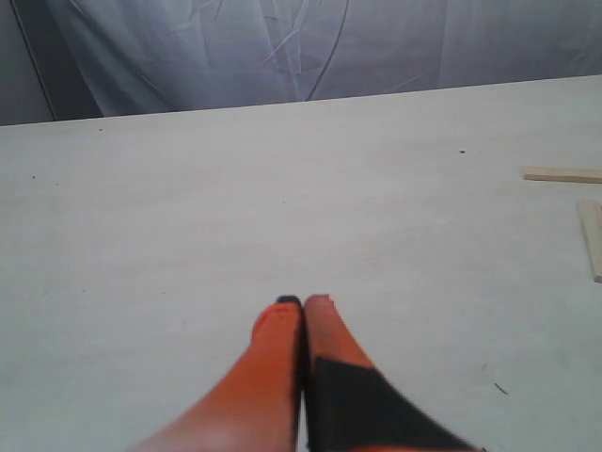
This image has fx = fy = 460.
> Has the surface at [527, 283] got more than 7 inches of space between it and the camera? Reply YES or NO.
YES
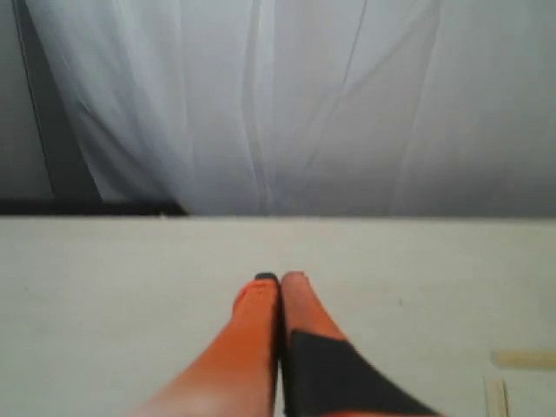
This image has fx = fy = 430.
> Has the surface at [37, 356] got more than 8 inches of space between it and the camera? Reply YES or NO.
YES
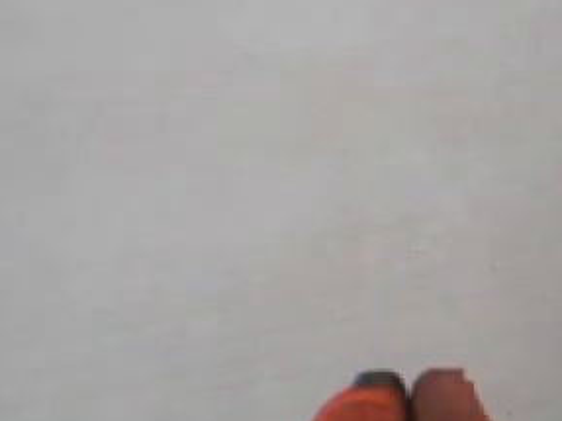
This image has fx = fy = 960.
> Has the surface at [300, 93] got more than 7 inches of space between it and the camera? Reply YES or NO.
YES
